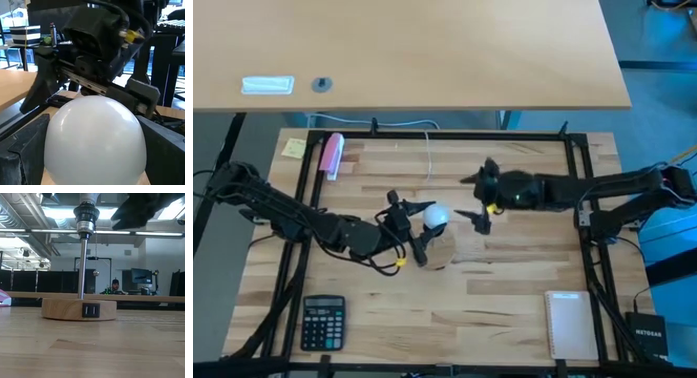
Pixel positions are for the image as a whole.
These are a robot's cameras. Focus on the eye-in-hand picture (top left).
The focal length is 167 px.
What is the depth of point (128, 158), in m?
0.078
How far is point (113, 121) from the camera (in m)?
0.083
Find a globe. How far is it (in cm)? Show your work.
Position in the image: (54, 138)
Edges: (45, 140), (144, 140)
Size in pixels = 144 - 45 = 99 px
True size ~ 5.2 cm
Distance from the camera = focal length * true size / size in pixels = 167 * 5.2 / 99 = 8.8 cm
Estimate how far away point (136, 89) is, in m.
0.183
